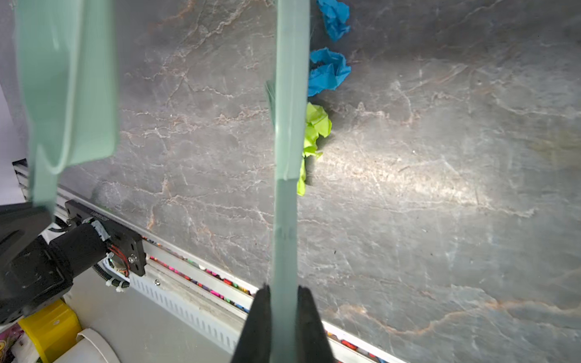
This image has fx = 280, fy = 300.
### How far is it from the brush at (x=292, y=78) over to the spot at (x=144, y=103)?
around 27.2 centimetres

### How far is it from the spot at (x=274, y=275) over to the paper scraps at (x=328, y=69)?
around 13.3 centimetres

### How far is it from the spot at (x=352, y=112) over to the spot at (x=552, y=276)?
around 14.7 centimetres

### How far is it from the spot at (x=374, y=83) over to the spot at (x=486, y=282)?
around 14.3 centimetres

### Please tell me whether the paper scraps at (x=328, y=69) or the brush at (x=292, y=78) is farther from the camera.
the paper scraps

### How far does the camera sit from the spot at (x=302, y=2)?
around 8.1 centimetres

